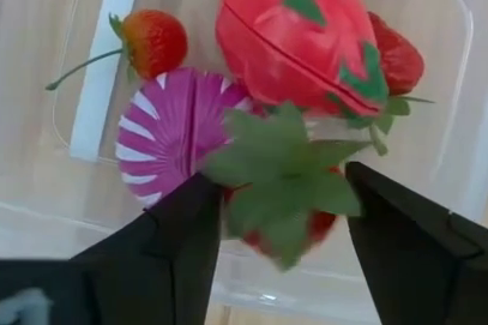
alignment offset from the gripper's centerline to the small strawberry at pixel <151, 37> ... left 43 millimeters, up 32 millimeters
the large red strawberry at pixel <297, 20> alignment move from the gripper axis ... right 4 millimeters, up 42 millimeters
finger-to-leafy strawberry at pixel <272, 193> gap ... 21 millimeters
